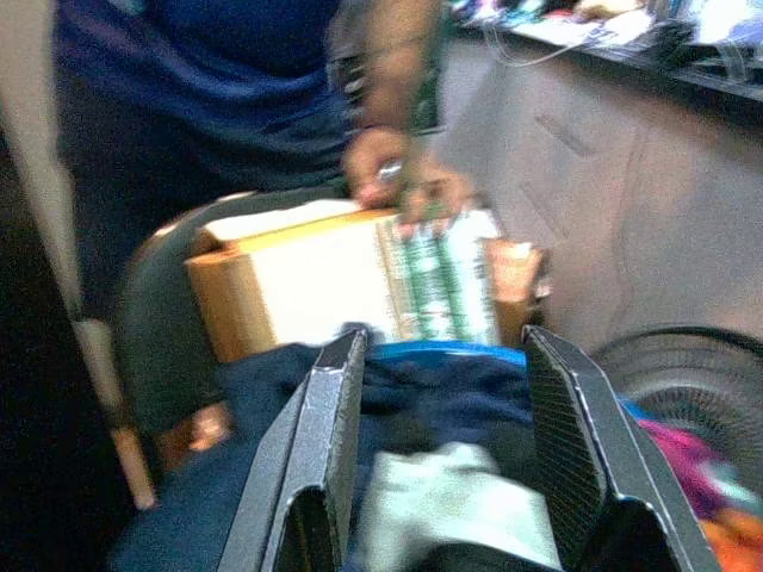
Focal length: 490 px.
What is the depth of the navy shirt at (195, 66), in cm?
51.3
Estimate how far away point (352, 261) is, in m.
0.385
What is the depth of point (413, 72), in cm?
49.0
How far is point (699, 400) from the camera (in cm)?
57.3
